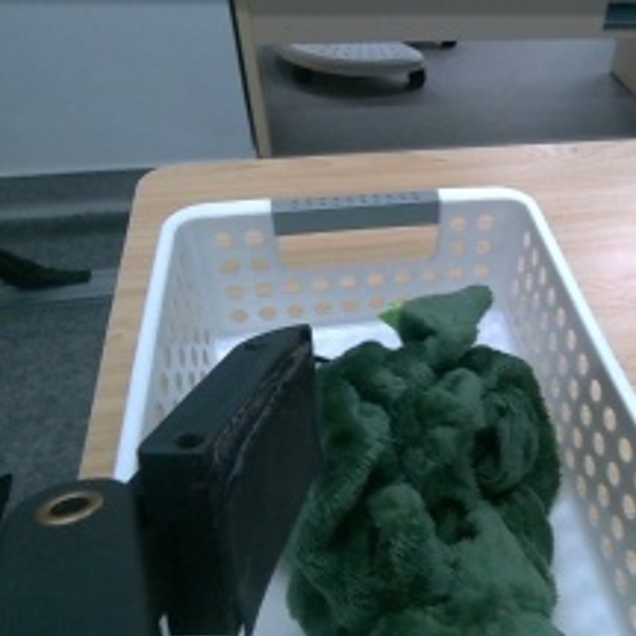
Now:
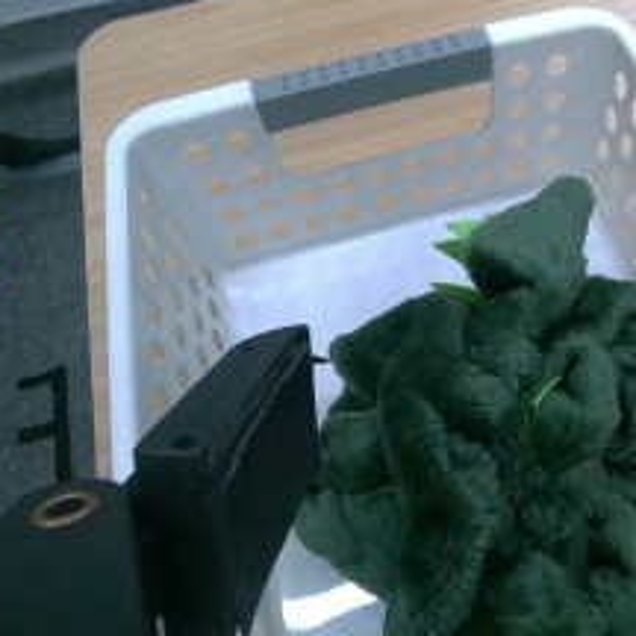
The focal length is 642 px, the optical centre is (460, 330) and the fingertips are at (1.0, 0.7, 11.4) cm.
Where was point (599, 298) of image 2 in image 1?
[484, 357]
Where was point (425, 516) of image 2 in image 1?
[336, 439]
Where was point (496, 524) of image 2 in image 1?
[382, 448]
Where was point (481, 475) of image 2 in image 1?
[378, 421]
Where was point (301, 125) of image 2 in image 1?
[300, 234]
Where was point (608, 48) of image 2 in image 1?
[520, 215]
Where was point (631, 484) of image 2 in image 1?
[501, 509]
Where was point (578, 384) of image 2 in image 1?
[456, 388]
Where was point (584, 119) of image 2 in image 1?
[503, 263]
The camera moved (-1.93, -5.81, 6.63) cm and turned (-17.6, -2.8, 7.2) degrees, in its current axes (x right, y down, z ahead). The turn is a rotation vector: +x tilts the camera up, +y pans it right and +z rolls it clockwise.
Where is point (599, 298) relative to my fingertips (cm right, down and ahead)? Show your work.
Same point in image 1: (484, 357)
Lens distortion: small
With the camera's turn undone = (484, 357) rotated by (17.6, 2.8, -7.2) degrees = (508, 150)
Shift in y = 150 - 298 = -148 px
Pixels from centre = 150 - 330 = -180 px
Depth = (focal length * move down - pixels from centre * move ahead) / shift = (642 * (-5.81) - (-180) * 6.63) / (-148) = (-3730.02 - (-1193.4)) / (-148) = -2536.62 / (-148) = 17.1 cm
Right of the camera = (x - centre x) * depth / focal length = (599 - 460) * 17.1 / 642 = 3.7 cm
Down from the camera = (y - centre y) * depth / focal length = (298 - 330) * 17.1 / 642 = -0.9 cm
From the fingertips = (right, down, depth) - fingertips = (3.7, -0.9, 17.1) - (1.0, 0.7, 11.4) = (2.7, -1.6, 5.7) cm
Between the fingers? no
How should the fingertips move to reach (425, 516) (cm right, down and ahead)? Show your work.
Same point in image 1: (336, 439)
Lens distortion: small
With the camera's turn undone = (336, 439) rotated by (17.6, 2.8, -7.2) degrees = (371, 253)
Shift in y = 253 - 516 = -263 px
Pixels from centre = 253 - 330 = -77 px
Depth = (focal length * move down - pixels from centre * move ahead) / shift = (642 * (-5.81) - (-77) * 6.63) / (-263) = (-3730.02 - (-510.51)) / (-263) = -3219.51 / (-263) = 12.2 cm
Right of the camera = (x - centre x) * depth / focal length = (425 - 460) * 12.2 / 642 = -0.7 cm
Down from the camera = (y - centre y) * depth / focal length = (516 - 330) * 12.2 / 642 = 3.5 cm
From the fingertips = (right, down, depth) - fingertips = (-0.7, 3.5, 12.2) - (1.0, 0.7, 11.4) = (-1.7, 2.8, 0.8) cm
Between the fingers? no
